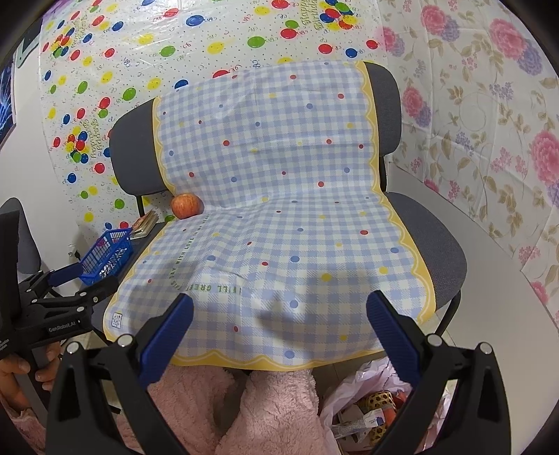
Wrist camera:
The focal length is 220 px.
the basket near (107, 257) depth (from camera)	0.340 metres
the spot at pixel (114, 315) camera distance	0.293 metres
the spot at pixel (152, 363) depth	0.061 metres
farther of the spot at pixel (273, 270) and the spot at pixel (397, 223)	the spot at pixel (397, 223)
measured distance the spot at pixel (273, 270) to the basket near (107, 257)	0.348 metres
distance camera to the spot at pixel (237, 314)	0.298 metres
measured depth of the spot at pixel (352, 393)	0.319 metres
